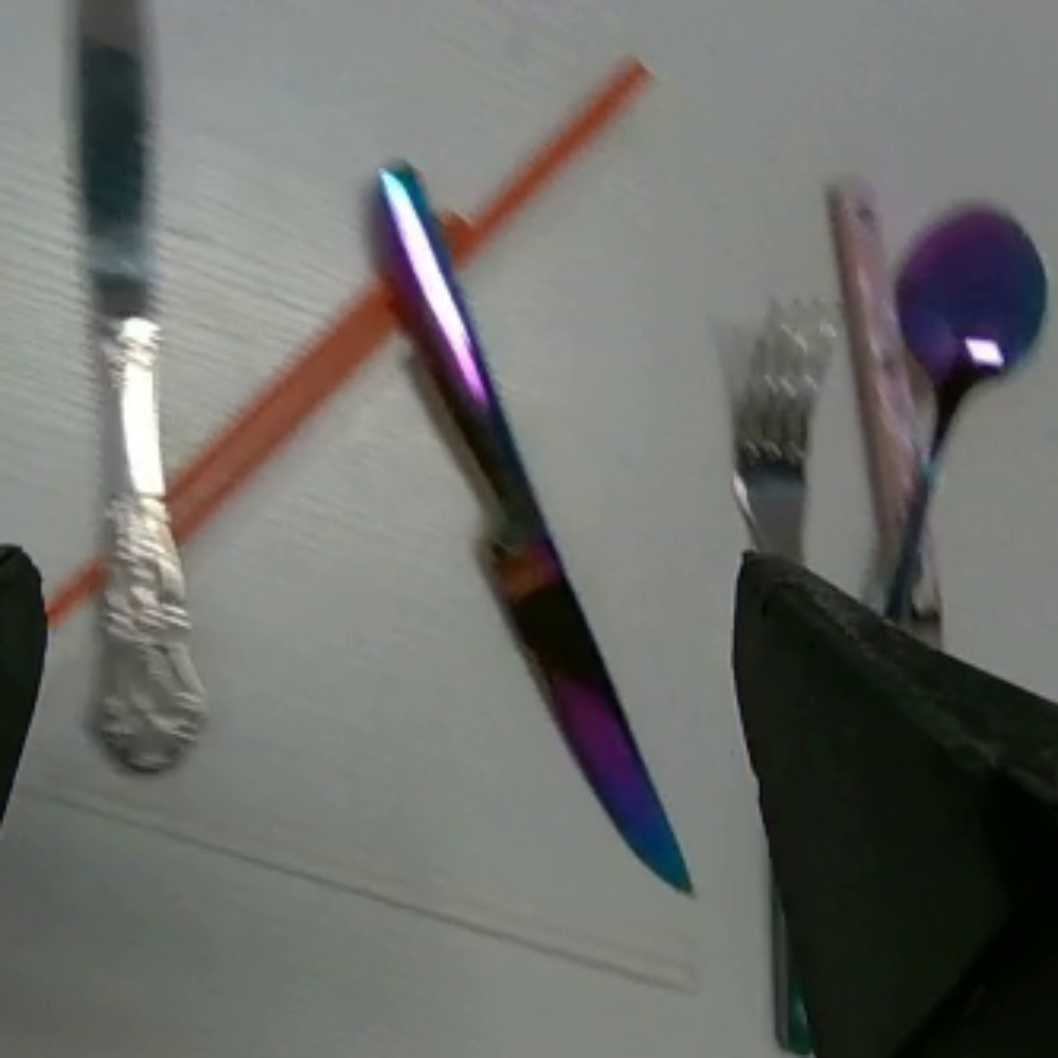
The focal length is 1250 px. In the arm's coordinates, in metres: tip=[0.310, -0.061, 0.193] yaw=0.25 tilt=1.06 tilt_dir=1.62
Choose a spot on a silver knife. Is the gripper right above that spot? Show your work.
Silver knife: at (150, 697)
Going straight down, the gripper lands at: (180, 593)
Offset right in the image ≈ -0.007 m
Offset up in the image ≈ -0.026 m
Image right, in the arm's axes = (cos(yaw), sin(yaw)) = (cos(0.25), sin(0.25)) = (0.969, 0.247)
Image up, in the arm's axes = (-sin(yaw), cos(yaw)) = (-0.247, 0.969)
Move = offset right * image right + offset up * image up = -0.007 * (0.969, 0.247) + (-0.026) * (-0.247, 0.969) = (0.000, -0.027) m
Goal = tip + move = (0.310, -0.061) + (0.000, -0.027) = (0.310, -0.088) m
Length of the move = sqrt(0.000^2 + (-0.027)^2) = 0.027 m
Lined up (within 0.02 m)? 0.027 >= 0.02, so no
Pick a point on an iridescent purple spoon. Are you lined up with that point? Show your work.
Iridescent purple spoon: at (970, 284)
Going straight down, the gripper lands at: (180, 593)
Offset right in the image ≈ 0.226 m
Offset up in the image ≈ 0.091 m
Image right, in the arm's axes = (cos(yaw), sin(yaw)) = (cos(0.25), sin(0.25)) = (0.969, 0.247)
Image up, in the arm's axes = (-sin(yaw), cos(yaw)) = (-0.247, 0.969)
Move = offset right * image right + offset up * image up = 0.226 * (0.969, 0.247) + 0.091 * (-0.247, 0.969) = (0.197, 0.144) m
Goal = tip + move = (0.310, -0.061) + (0.197, 0.144) = (0.507, 0.083) m
Length of the move = sqrt(0.197^2 + 0.144^2) = 0.244 m
Lined up (within 0.02 m)? 0.244 >= 0.02, so no
